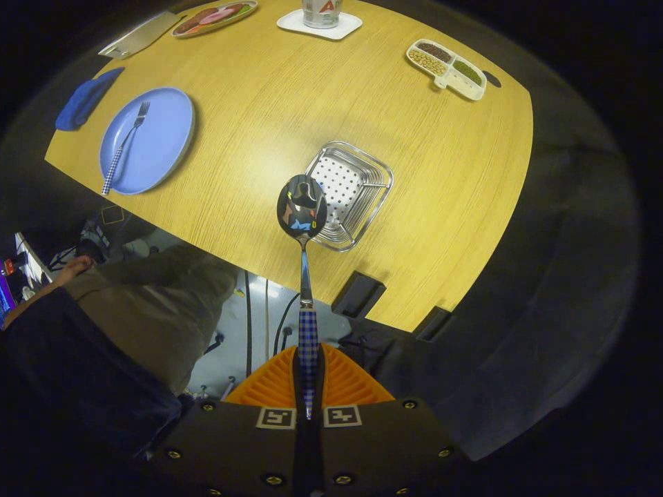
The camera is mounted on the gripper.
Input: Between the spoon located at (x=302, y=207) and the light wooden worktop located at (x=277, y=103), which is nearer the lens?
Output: spoon
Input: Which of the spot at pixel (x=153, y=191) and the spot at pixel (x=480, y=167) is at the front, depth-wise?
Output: spot at pixel (x=153, y=191)
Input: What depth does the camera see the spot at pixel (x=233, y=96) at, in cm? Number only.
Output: 23.2
